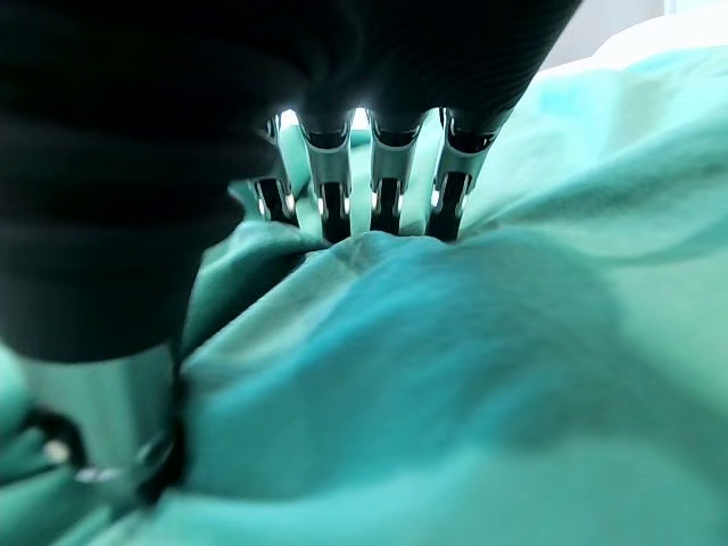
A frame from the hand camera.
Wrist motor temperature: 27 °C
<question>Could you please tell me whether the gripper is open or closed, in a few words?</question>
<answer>It looks open.</answer>
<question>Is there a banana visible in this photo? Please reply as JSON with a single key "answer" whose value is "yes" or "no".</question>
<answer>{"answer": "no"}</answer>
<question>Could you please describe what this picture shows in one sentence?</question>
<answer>A black robotic hand with metallic finger joints is seen up close against rumpled teal fabric, with a bright white area in the background.</answer>
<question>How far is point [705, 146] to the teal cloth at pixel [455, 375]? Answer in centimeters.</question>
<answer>The Euclidean distance from point [705, 146] to the teal cloth at pixel [455, 375] measures 10.8cm.</answer>
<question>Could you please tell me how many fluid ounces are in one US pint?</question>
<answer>There are 16 US fluid ounces in one US pint.</answer>
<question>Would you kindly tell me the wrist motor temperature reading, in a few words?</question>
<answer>27 °C</answer>
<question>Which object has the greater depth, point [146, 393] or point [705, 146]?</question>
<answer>Between point [146, 393] and point [705, 146], the object deeper in the scene is point [705, 146].</answer>
